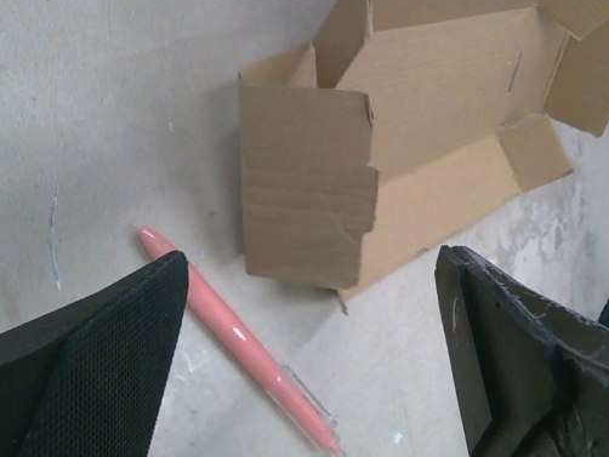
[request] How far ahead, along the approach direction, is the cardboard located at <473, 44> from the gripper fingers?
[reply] Approximately 174 mm.
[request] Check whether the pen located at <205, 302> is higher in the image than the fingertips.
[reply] No.
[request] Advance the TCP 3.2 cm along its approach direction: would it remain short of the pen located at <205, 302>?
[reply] No.
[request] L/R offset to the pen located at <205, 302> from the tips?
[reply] Left: 51 mm.
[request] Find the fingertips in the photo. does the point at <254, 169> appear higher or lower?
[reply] Higher.
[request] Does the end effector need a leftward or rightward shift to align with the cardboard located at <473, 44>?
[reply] Right.
